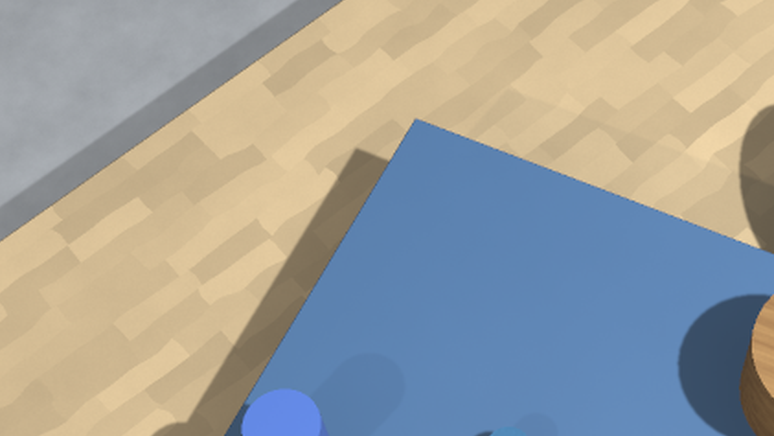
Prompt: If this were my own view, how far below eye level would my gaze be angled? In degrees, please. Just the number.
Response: 58

